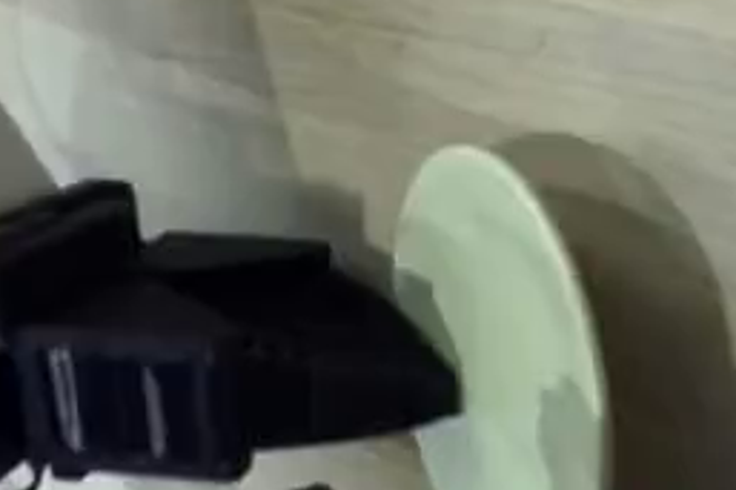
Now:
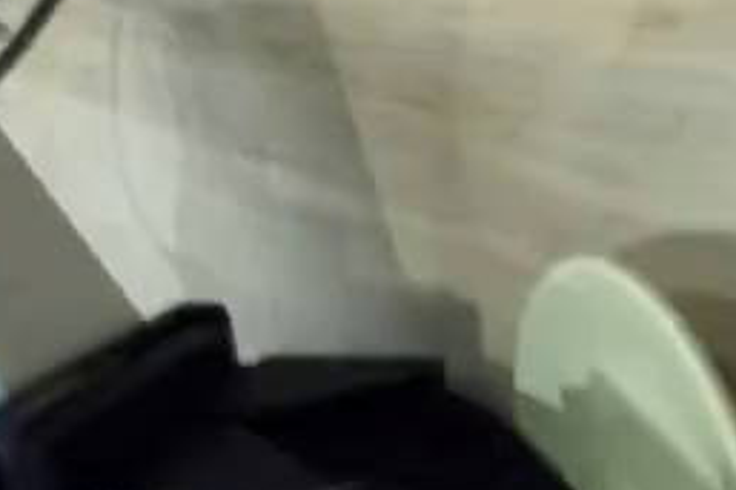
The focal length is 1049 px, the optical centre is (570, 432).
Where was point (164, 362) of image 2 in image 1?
[84, 221]
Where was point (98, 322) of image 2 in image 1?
[21, 183]
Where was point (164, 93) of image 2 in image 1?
out of view
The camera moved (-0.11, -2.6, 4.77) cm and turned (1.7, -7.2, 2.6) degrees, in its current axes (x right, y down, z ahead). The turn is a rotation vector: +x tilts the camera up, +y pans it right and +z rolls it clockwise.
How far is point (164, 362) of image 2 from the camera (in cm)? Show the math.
Match in image 1: (84, 221)
Lens distortion: small
Without the rotation = (84, 221) rotated by (-1.7, 7.2, -2.6) degrees = (230, 281)
Shift in y = 281 − 362 = -81 px
Pixels from centre = 281 − 432 = -151 px
Depth = (focal length × move down − pixels from centre × move ahead) ÷ shift = (1049 × (-2.6) − (-151) × 4.77) ÷ (-81) = (-2727.4 − (-720.27)) ÷ (-81) = -2007.13 ÷ (-81) = 24.8 cm
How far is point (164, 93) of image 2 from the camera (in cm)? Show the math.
Match in image 1: out of view, so can't triangulate
Depth by eye ≈ 35.9 cm
